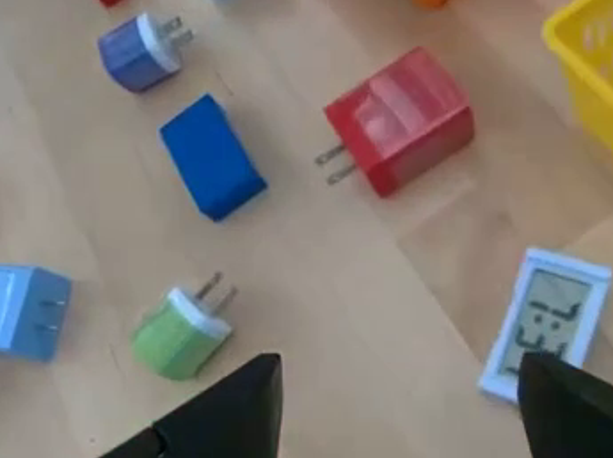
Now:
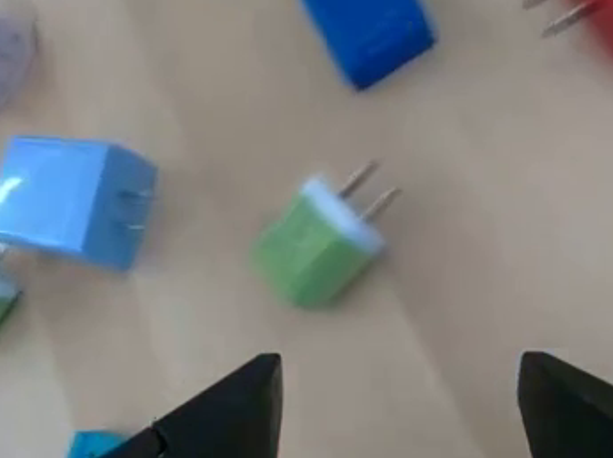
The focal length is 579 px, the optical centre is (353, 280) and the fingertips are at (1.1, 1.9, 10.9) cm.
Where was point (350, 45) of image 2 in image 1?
[206, 190]
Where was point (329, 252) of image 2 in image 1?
[189, 339]
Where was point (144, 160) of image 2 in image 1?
[61, 277]
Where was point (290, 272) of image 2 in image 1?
[163, 355]
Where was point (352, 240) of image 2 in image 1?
[206, 329]
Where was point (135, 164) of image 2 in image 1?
[54, 280]
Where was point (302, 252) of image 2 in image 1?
[171, 340]
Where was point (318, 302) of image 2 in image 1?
[186, 377]
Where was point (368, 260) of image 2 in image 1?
[219, 343]
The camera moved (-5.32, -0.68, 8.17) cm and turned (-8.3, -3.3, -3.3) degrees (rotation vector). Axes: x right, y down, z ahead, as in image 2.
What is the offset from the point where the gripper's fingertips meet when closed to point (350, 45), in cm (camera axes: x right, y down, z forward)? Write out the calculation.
Same point in image 1: (206, 190)
Lens distortion: small
Without the rotation = (206, 190) rotated by (8.3, 3.3, 3.3) degrees = (245, 96)
Shift in x = 245 - 350 = -105 px
Pixels from centre = 245 - 353 = -108 px
Depth = (focal length × move right - pixels from centre × move ahead) / shift = (579 × (-5.32) - (-108) × 8.17) / (-105) = (-3080.28 - (-882.36)) / (-105) = -2197.92 / (-105) = 20.9 cm
Right of the camera = (x - centre x) × depth / focal length = (350 - 353) × 20.9 / 579 = -0.1 cm
Down from the camera = (y - centre y) × depth / focal length = (45 - 280) × 20.9 / 579 = -8.5 cm
Offset = (right, down, depth) - fingertips = (-0.1, -8.5, 20.9) - (1.1, 1.9, 10.9) = (-1.2, -10.4, 10.0) cm
Between the fingers? no
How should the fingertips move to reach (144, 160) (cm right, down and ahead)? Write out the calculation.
Same point in image 1: (61, 277)
Lens distortion: small
Without the rotation = (61, 277) rotated by (8.3, 3.3, 3.3) degrees = (101, 178)
Shift in x = 101 - 144 = -43 px
Pixels from centre = 101 - 353 = -252 px
Depth = (focal length × move right - pixels from centre × move ahead) / shift = (579 × (-5.32) - (-252) × 8.17) / (-43) = (-3080.28 - (-2058.84)) / (-43) = -1021.44 / (-43) = 23.8 cm
Right of the camera = (x - centre x) × depth / focal length = (144 - 353) × 23.8 / 579 = -8.6 cm
Down from the camera = (y - centre y) × depth / focal length = (160 - 280) × 23.8 / 579 = -4.9 cm
Offset = (right, down, depth) - fingertips = (-8.6, -4.9, 23.8) - (1.1, 1.9, 10.9) = (-9.7, -6.8, 12.9) cm
Between the fingers? no
